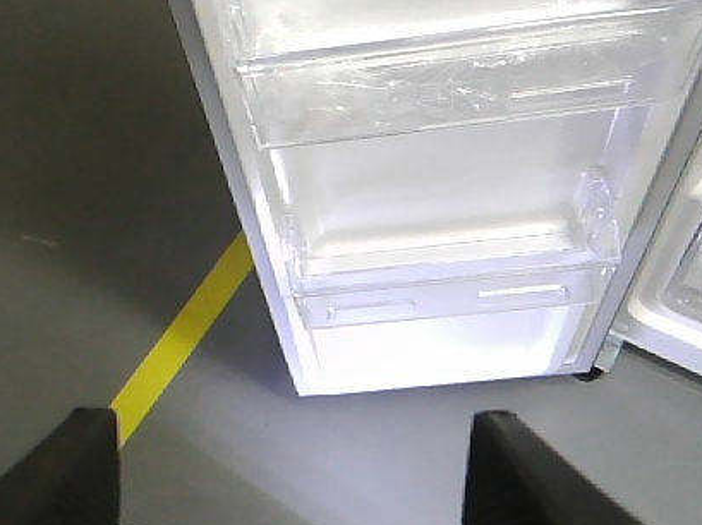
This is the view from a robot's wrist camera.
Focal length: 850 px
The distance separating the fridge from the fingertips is 44.5 centimetres.
